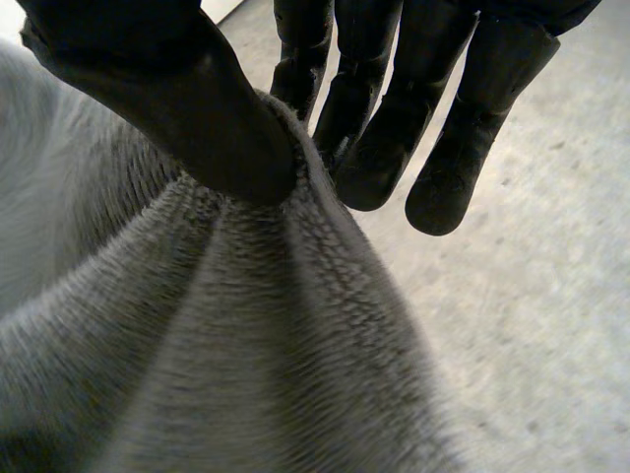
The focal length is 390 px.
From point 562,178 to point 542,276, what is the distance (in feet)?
0.605

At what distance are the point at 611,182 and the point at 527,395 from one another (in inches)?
14.89

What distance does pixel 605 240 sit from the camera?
58.7cm

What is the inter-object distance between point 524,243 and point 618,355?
7.47 inches

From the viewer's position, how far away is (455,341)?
555 mm

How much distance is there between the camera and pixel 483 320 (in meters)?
0.562

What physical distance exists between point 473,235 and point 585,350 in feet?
0.715

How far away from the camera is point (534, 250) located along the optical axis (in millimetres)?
600

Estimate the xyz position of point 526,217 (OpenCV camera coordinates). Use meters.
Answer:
(0.349, -0.026, 0.627)

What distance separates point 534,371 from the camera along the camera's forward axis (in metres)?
0.523

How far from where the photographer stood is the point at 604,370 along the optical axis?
510 mm

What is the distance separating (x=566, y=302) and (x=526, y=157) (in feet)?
0.859

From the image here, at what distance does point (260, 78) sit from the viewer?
890 mm

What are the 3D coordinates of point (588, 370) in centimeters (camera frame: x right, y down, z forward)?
(37.0, 18.3, 51.4)

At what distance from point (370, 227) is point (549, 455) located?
0.390 meters

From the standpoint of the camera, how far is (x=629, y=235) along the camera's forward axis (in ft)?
1.918

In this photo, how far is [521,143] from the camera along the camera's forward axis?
0.691 meters

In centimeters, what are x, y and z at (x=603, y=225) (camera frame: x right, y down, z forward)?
(45.6, -1.3, 59.9)

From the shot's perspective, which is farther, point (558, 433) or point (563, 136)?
point (563, 136)
